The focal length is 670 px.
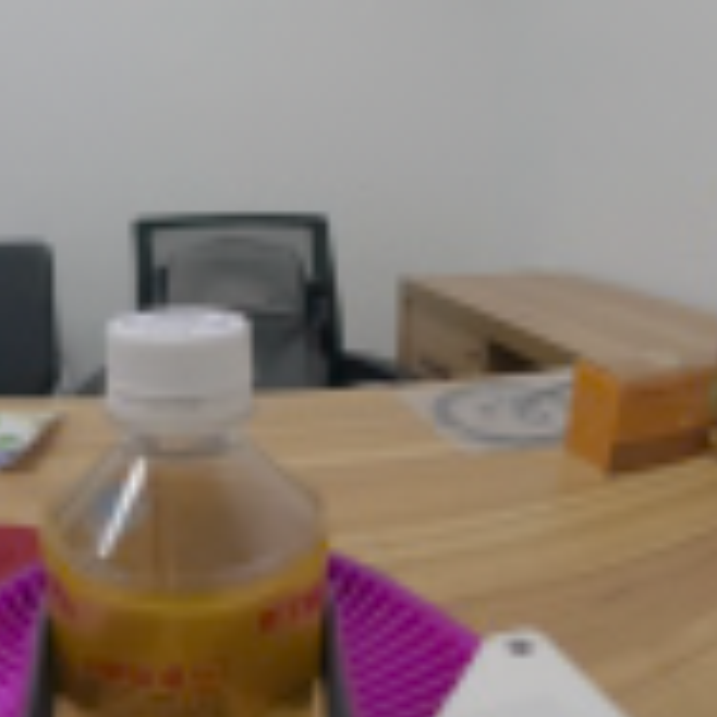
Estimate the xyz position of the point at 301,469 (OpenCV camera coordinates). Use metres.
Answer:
(-0.042, 0.086, 0.516)

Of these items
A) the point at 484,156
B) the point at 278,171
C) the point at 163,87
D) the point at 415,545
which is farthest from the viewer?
the point at 484,156

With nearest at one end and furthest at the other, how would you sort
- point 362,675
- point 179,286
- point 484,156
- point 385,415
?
point 362,675
point 385,415
point 179,286
point 484,156

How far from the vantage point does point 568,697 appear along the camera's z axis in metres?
0.09

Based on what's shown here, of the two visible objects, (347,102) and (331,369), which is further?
(347,102)

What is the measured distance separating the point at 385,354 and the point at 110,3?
4.143ft

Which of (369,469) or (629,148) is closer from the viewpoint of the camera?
(369,469)

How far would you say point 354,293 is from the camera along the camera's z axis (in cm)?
191.0

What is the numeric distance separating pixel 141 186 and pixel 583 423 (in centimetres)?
142.4

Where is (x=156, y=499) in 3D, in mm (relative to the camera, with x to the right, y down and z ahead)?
(-31, 23, 101)

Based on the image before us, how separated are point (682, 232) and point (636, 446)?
0.95 meters

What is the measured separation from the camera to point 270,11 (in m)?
1.64

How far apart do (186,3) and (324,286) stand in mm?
878

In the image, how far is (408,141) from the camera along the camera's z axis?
1.86m

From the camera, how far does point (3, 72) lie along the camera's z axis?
4.694 ft

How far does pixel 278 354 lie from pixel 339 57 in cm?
94.8

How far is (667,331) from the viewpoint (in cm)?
105.5

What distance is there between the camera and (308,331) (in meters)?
1.34

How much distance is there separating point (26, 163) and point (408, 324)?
105.7cm

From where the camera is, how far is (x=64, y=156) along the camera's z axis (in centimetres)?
154.5

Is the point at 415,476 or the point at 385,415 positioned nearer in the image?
the point at 415,476

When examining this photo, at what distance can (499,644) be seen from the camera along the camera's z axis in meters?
0.10

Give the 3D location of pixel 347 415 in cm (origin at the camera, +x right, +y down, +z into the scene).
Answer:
(-1.0, 5.5, 64.3)
